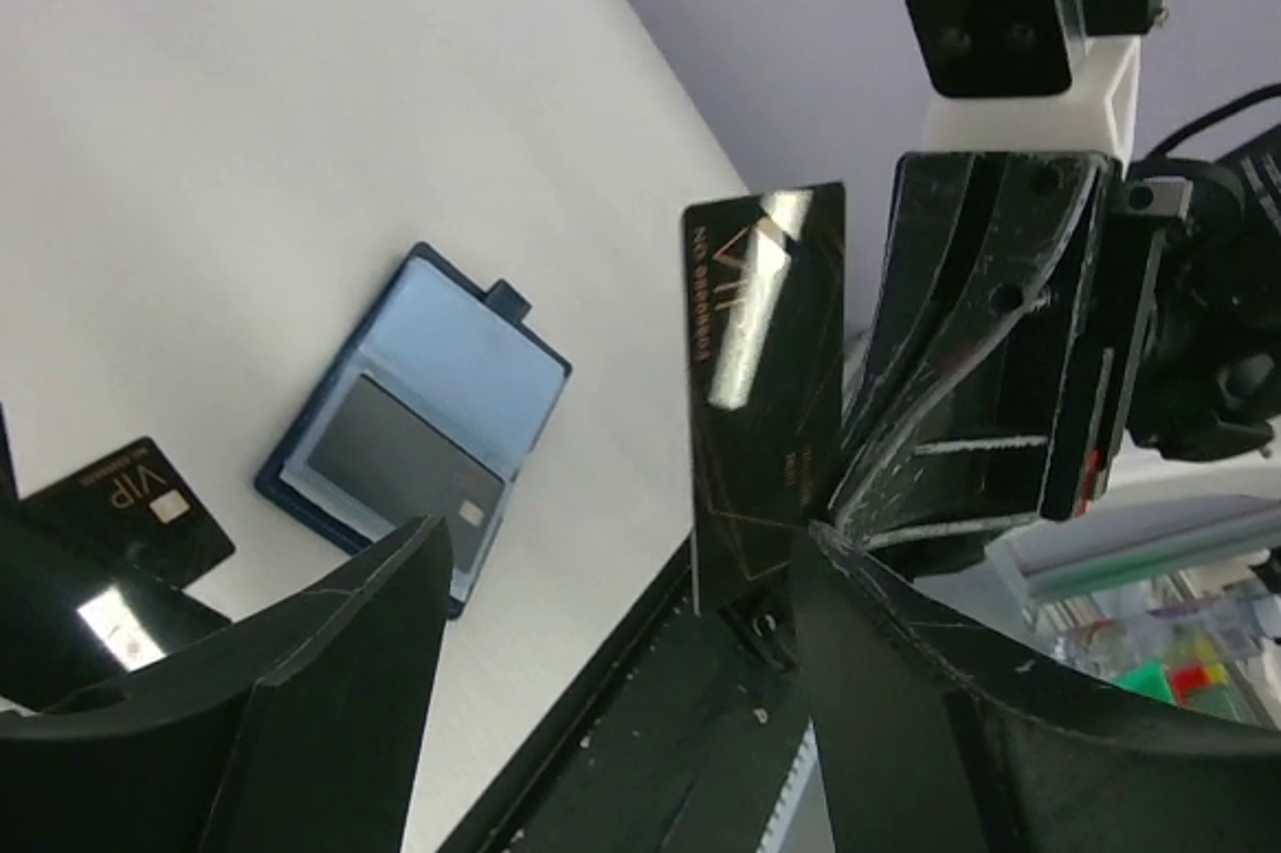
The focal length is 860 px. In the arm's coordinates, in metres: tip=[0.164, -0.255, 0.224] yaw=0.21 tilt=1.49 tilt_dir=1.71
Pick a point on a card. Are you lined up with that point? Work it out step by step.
Card: at (126, 504)
Spot straight below the gripper: (190, 757)
Error right in the picture ≈ -0.044 m
Error up in the picture ≈ 0.077 m
Picture right, in the arm's axes = (cos(yaw), sin(yaw)) = (cos(0.21), sin(0.21)) = (0.978, 0.208)
Picture up, in the arm's axes = (-sin(yaw), cos(yaw)) = (-0.208, 0.978)
Move = error right · picture right + error up · picture up = -0.044 · (0.978, 0.208) + 0.077 · (-0.208, 0.978) = (-0.059, 0.066) m
Goal = tip + move = (0.164, -0.255) + (-0.059, 0.066) = (0.105, -0.189) m
Length of the move = √((-0.059)² + 0.066²) = 0.089 m
Lined up (within 0.02 m)? 0.089 ≥ 0.02, so no
